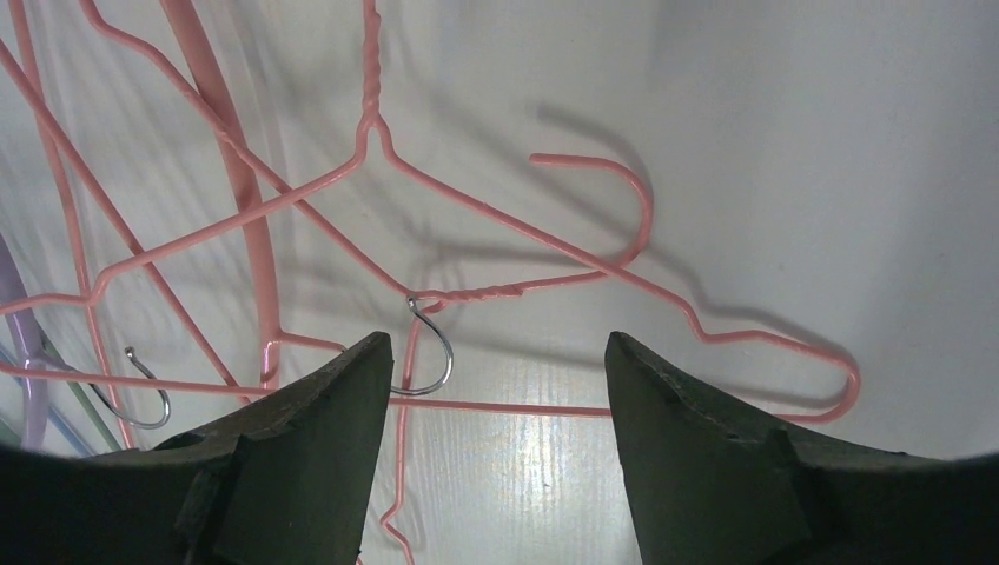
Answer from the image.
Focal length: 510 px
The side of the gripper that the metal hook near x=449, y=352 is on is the left.
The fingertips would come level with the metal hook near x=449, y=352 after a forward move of 5cm.
